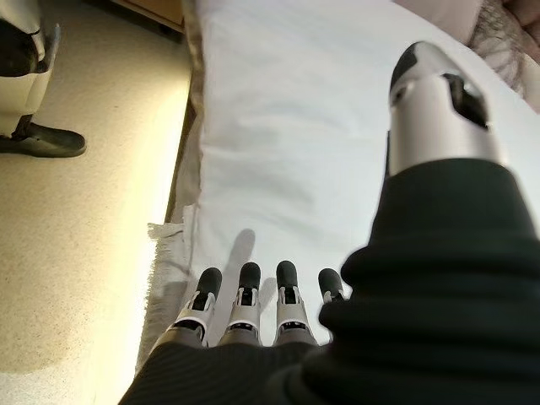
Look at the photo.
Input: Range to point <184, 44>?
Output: Around 91.1 cm.
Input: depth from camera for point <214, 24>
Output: It's 37.8 cm away.
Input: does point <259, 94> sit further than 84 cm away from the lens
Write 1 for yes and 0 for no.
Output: 0
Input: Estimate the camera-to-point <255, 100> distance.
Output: It's 33.6 cm away.
